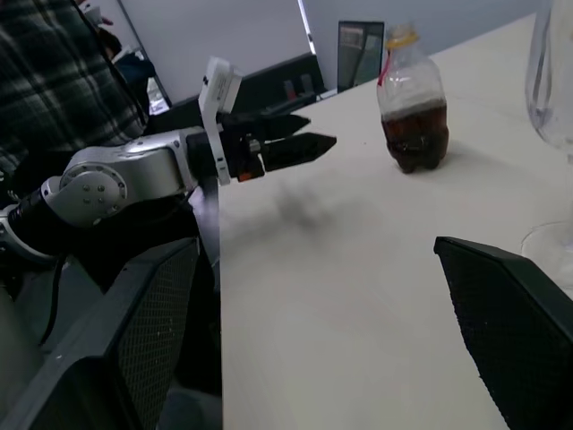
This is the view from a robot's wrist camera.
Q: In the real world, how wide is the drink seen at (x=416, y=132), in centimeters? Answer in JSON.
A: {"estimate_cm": 6.8}
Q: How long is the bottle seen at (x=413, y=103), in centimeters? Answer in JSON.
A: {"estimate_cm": 15.4}
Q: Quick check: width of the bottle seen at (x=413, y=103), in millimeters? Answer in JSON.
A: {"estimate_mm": 67}
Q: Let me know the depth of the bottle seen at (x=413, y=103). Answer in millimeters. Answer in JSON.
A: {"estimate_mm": 375}
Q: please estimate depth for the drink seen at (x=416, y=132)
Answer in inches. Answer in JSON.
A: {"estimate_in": 15.3}
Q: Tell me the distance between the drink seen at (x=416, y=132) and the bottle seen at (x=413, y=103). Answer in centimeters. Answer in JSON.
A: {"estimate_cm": 3.2}
